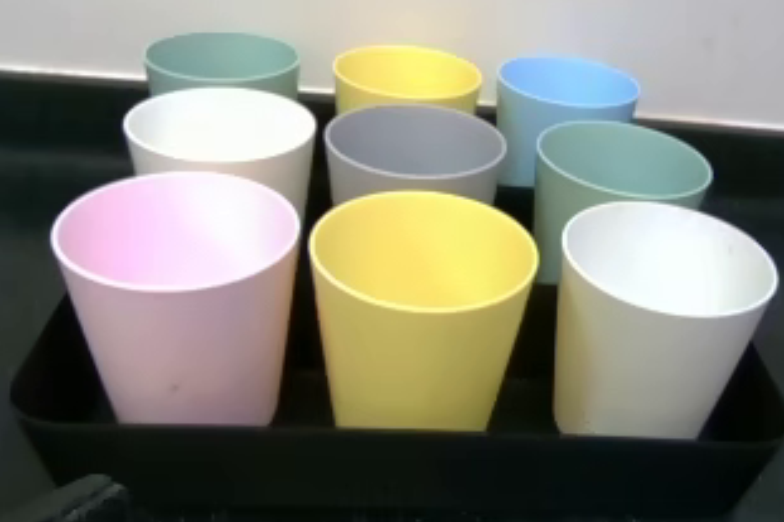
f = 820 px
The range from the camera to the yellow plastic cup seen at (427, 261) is 29.2cm.
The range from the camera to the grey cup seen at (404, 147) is 34.4cm.
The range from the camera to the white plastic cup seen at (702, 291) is 29.6cm.
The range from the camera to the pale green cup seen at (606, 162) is 36.5cm.
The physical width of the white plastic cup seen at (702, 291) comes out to 6.1cm.
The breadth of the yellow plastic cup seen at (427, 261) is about 6.2cm.
